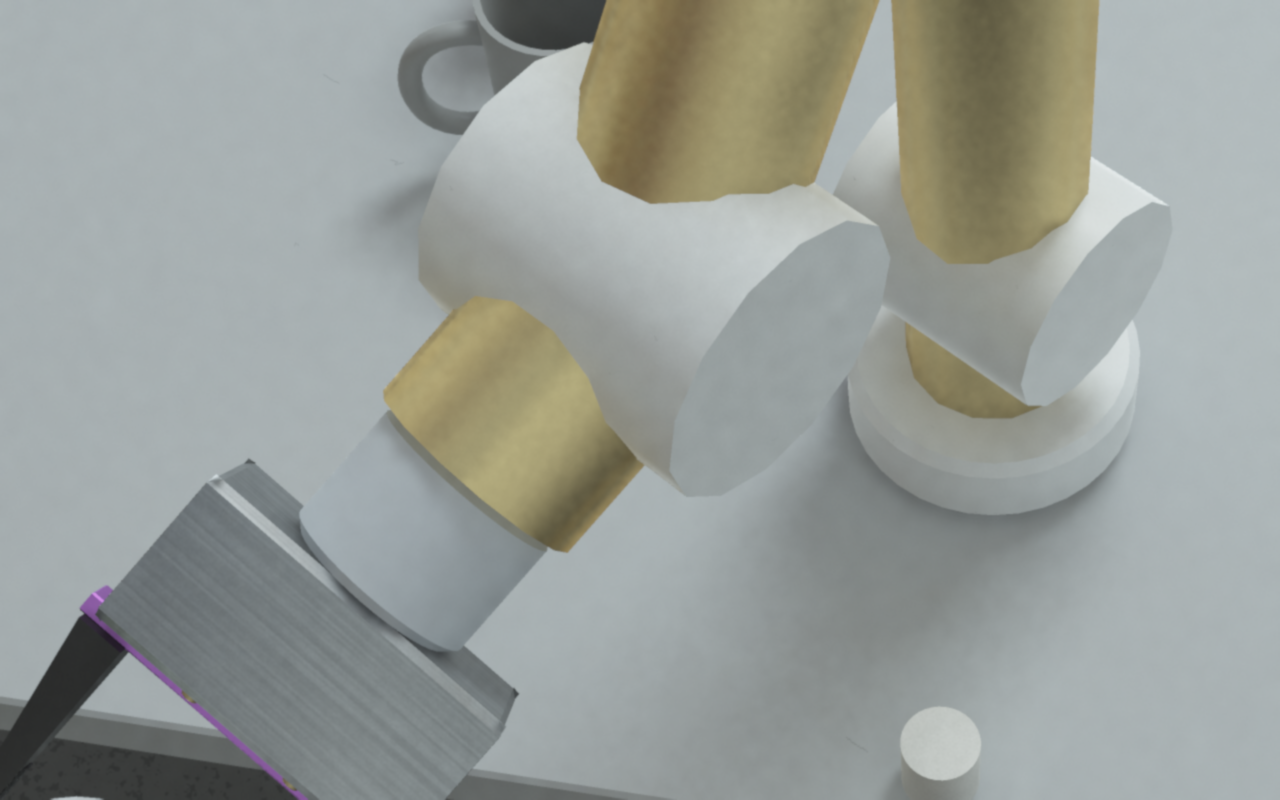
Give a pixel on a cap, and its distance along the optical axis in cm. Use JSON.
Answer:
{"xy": [940, 755], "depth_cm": 86.9}

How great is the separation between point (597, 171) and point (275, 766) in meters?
0.171

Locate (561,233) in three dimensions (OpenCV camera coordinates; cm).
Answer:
(-1.9, -4.1, 62.2)

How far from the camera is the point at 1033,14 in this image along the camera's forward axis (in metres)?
0.737

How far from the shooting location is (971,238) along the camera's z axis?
0.836 meters

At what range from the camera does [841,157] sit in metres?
1.044

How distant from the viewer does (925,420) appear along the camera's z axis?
933mm

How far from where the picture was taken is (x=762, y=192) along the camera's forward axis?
24.38 inches

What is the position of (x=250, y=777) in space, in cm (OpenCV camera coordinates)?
(-24.3, 23.5, 158.5)

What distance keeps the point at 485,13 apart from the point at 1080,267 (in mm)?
284

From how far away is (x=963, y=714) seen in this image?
2.873 ft

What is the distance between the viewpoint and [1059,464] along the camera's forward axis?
0.922m

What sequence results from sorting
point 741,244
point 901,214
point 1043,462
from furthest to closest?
1. point 1043,462
2. point 901,214
3. point 741,244

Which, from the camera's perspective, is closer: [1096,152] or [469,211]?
[469,211]

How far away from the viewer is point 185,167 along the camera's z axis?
1.076 m

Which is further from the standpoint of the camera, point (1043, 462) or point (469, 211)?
point (1043, 462)

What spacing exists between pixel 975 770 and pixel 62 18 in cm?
54.0

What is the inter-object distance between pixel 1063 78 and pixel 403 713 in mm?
289
